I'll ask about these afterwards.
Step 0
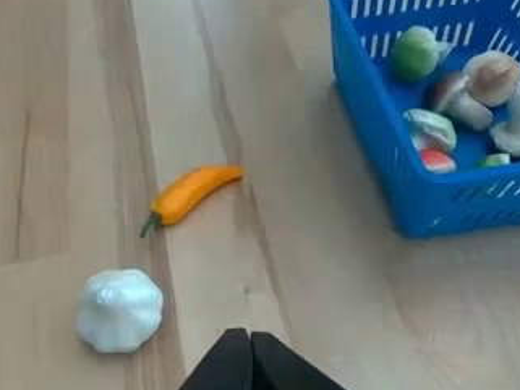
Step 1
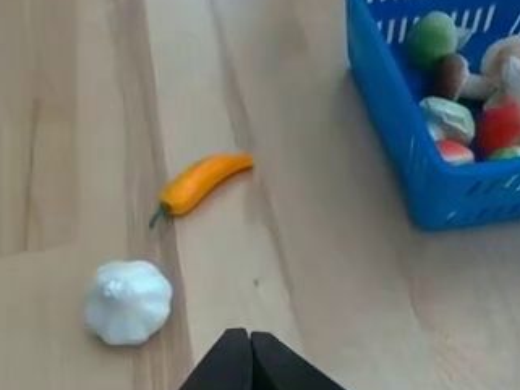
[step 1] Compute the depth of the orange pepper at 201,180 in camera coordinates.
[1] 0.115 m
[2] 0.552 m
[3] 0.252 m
3
